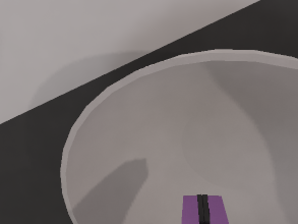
camera to the spot at pixel (224, 100) distance pls
1: 32.2 centimetres 2: 17.7 centimetres

2

Compare the bowl at pixel (267, 164) with the spot at pixel (9, 196): which one is closer to the camera?
1: the spot at pixel (9, 196) 2: the bowl at pixel (267, 164)

2

depth from camera for the spot at pixel (191, 136)
1: 4.5 centimetres 2: 41.8 centimetres 3: 19.9 centimetres 4: 9.5 centimetres

3

closer one? the spot at pixel (66, 166) / the spot at pixel (97, 65)
1: the spot at pixel (66, 166) 2: the spot at pixel (97, 65)

1

Let me know the depth of the spot at pixel (121, 28).
1: 10.8 centimetres 2: 17.9 centimetres

2

